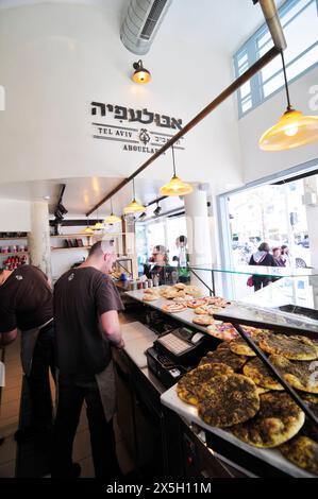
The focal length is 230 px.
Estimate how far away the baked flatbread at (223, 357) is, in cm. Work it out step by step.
Edge pixels: (206, 354), (246, 361)
Actual size ≈ 20.2 cm
Size in the image = √((246 - 206)² + (361 - 354)²) = 41 px
Distance = focal length · actual size / size in the image = 230 · 20.2 / 41 = 113.3 cm
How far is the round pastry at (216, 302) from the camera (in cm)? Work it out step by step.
Edge pixels: (205, 299), (230, 303)
Actual size ≈ 20.5 cm
Size in the image = √((230 - 205)² + (303 - 299)²) = 25 px
Distance = focal length · actual size / size in the image = 230 · 20.5 / 25 = 188.6 cm
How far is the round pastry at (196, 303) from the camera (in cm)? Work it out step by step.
Edge pixels: (187, 306), (204, 300)
Actual size ≈ 14.7 cm
Size in the image = √((204 - 187)² + (306 - 300)²) = 18 px
Distance = focal length · actual size / size in the image = 230 · 14.7 / 18 = 187.8 cm
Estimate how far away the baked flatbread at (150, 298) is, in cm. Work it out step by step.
Edge pixels: (142, 297), (158, 298)
Actual size ≈ 16.1 cm
Size in the image = √((158 - 142)² + (298 - 297)²) = 16 px
Distance = focal length · actual size / size in the image = 230 · 16.1 / 16 = 231.4 cm
